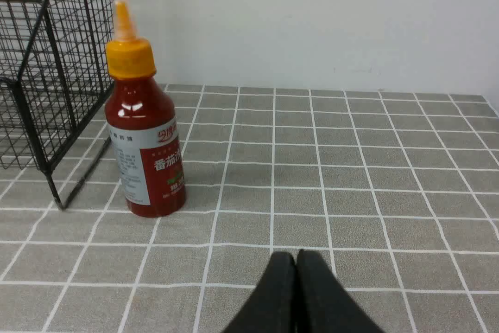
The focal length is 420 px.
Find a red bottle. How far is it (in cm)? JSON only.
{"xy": [145, 148], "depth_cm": 33.1}
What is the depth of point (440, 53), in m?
0.60
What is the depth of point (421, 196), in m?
0.43
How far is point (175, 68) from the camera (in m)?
0.60
